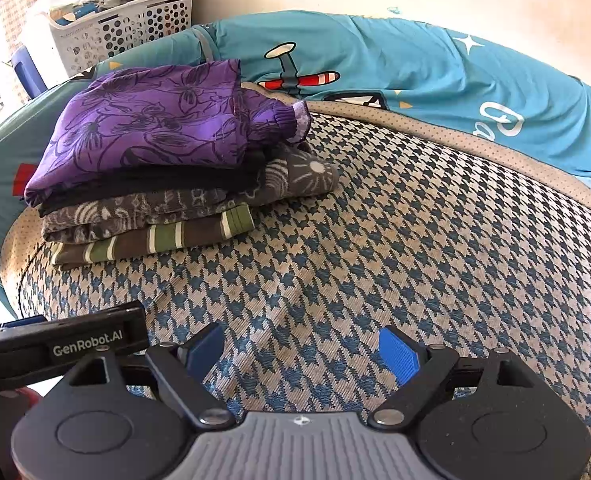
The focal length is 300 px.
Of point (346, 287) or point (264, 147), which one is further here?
point (264, 147)

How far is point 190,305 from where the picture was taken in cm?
23.8

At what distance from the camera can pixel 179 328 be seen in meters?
0.222

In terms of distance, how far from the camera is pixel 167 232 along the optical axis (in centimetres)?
27.2

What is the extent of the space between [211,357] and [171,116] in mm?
246

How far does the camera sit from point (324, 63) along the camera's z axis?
45.6 cm

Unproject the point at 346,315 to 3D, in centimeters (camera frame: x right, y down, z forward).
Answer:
(4.0, 5.9, 22.8)

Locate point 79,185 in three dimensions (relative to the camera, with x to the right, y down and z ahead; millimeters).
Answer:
(-208, -56, 229)

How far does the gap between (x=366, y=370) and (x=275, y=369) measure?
0.066 m

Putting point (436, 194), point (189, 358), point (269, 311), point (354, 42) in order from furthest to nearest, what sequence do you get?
1. point (354, 42)
2. point (436, 194)
3. point (269, 311)
4. point (189, 358)

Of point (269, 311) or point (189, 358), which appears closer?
point (189, 358)

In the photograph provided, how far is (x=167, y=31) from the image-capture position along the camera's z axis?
0.524 meters

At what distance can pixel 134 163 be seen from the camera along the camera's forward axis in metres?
0.215

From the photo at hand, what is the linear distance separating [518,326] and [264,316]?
0.749ft

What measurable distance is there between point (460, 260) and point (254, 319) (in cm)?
19.9

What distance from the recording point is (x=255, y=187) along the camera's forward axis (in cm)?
28.3

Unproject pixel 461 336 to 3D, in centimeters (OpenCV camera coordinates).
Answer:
(13.5, 7.7, 20.6)

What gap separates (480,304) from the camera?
224 millimetres

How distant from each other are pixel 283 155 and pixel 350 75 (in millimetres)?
266

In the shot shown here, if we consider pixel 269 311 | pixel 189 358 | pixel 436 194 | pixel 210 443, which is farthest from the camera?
pixel 436 194

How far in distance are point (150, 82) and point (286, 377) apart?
37.5 centimetres

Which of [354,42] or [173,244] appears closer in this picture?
[173,244]

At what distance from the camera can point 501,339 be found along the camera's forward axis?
0.653 ft
